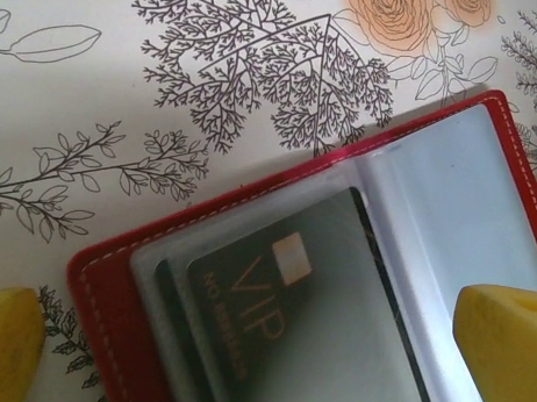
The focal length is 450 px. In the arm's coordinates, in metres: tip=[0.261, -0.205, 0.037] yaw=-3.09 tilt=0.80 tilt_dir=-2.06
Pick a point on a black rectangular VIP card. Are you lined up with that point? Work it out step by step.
Black rectangular VIP card: at (288, 322)
Spot straight below the gripper: (234, 295)
Gap right in the image: about 0.015 m
Gap up in the image: about -0.008 m
Image right, in the arm's axes = (cos(yaw), sin(yaw)) = (cos(-3.09), sin(-3.09)) = (-0.999, -0.052)
Image up, in the arm's axes = (-sin(yaw), cos(yaw)) = (0.052, -0.999)
Move = gap right * image right + gap up * image up = 0.015 * (-0.999, -0.052) + (-0.008) * (0.052, -0.999) = (-0.015, 0.007) m
Target = tip + move = (0.261, -0.205) + (-0.015, 0.007) = (0.246, -0.198) m
Length of the move = sqrt((-0.015)^2 + 0.007^2) = 0.017 m
Lined up (within 0.02 m)? 0.017 < 0.02, so yes
